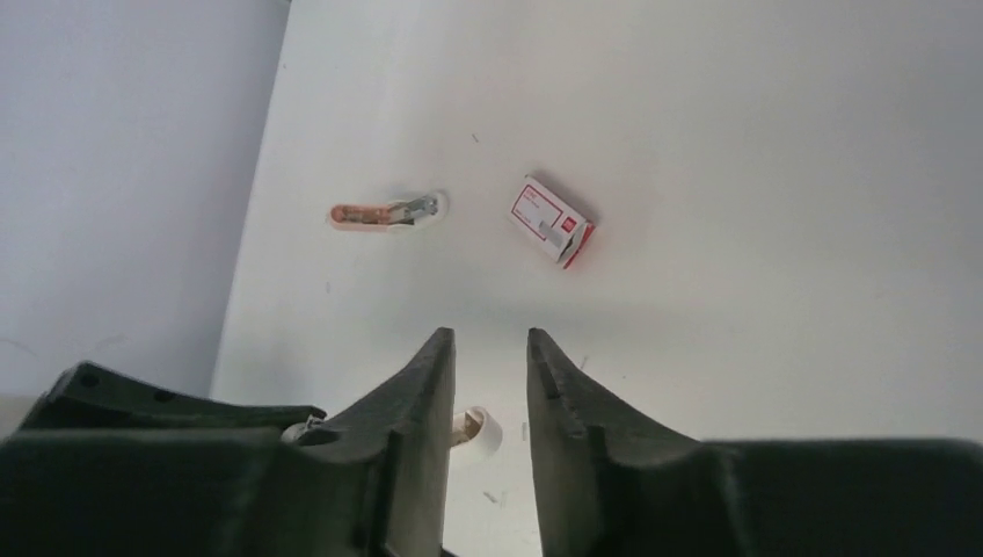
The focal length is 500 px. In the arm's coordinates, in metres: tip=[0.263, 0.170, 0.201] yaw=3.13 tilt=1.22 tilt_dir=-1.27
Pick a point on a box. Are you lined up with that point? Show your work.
Box: pixel (551, 223)
Where the gripper would land if lowered vertically: (702, 359)
Gap right in the picture ≈ -0.095 m
Gap up in the picture ≈ 0.102 m
Picture right, in the arm's axes = (cos(yaw), sin(yaw)) = (cos(3.13), sin(3.13)) = (-1.000, 0.012)
Picture up, in the arm's axes = (-sin(yaw), cos(yaw)) = (-0.012, -1.000)
Move = gap right × picture right + gap up × picture up = -0.095 × (-1.000, 0.012) + 0.102 × (-0.012, -1.000) = (0.094, -0.103) m
Goal = tip + move = (0.263, 0.170) + (0.094, -0.103) = (0.357, 0.067) m
Distance to move = √(0.094² + (-0.103)²) = 0.139 m
Lined up (within 0.02 m)? 0.139 ≥ 0.02, so no
